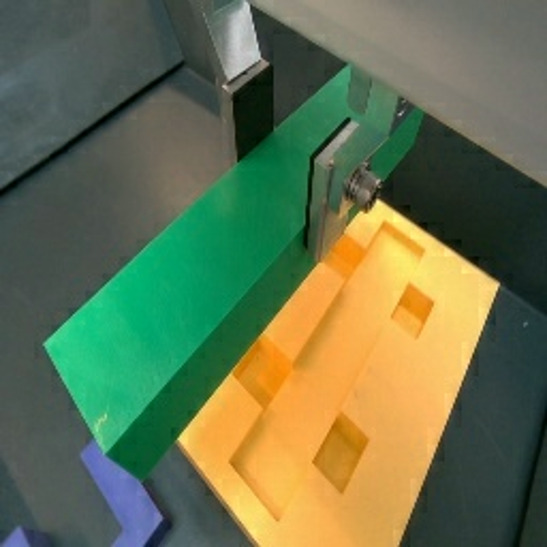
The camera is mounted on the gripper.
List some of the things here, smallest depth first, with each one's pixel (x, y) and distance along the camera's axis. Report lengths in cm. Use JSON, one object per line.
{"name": "purple plastic block", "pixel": [142, 524], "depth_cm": 21.2}
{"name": "yellow board with slots", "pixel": [327, 430], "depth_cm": 22.6}

